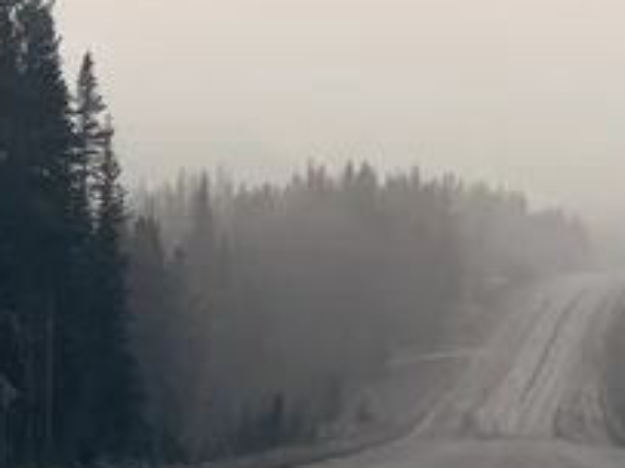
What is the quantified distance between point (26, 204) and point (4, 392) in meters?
17.2

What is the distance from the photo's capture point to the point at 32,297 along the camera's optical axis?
5302 centimetres

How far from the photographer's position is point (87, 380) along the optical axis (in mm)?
62616

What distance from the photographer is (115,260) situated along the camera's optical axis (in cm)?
7012

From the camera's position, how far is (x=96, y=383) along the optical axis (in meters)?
63.9

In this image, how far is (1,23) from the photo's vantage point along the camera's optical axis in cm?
5385

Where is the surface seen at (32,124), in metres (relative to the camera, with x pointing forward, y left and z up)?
(53.65, 9.36, 3.67)

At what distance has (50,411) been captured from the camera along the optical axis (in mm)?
56411

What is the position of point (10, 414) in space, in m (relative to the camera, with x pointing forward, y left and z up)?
(55.48, 10.41, -6.25)

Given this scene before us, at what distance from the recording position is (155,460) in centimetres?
5034

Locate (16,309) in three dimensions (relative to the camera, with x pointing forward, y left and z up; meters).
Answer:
(52.81, 9.71, -2.49)

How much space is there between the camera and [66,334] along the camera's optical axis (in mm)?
58425

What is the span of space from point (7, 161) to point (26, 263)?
11.3ft

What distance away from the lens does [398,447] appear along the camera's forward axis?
2579 inches
